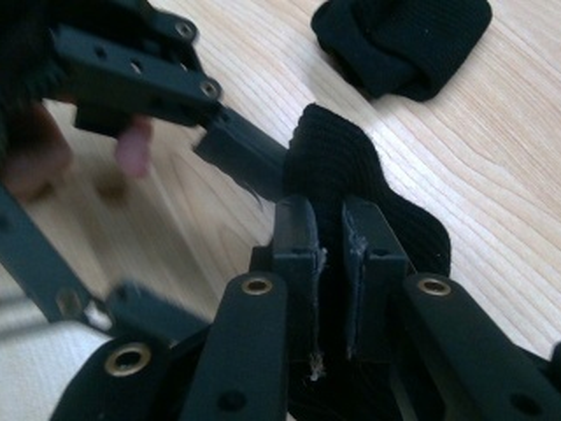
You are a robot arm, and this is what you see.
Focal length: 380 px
Q: depth from camera for pixel (23, 395)
A: 14.7 centimeters
Q: depth from camera for pixel (281, 230)
A: 8.4 centimeters
Q: depth from camera for pixel (558, 83)
A: 21.3 centimeters
Q: depth from camera for pixel (183, 227)
A: 17.8 centimeters
Q: depth from camera for pixel (426, 278)
A: 7.2 centimeters
Q: depth from camera for pixel (463, 107)
A: 20.6 centimeters
Q: Could you estimate how far pixel (460, 181) is from the camera?
A: 18.6 centimeters
Q: Could you tell me how far apart pixel (463, 107) and pixel (281, 230) really are?
A: 16.9 centimeters
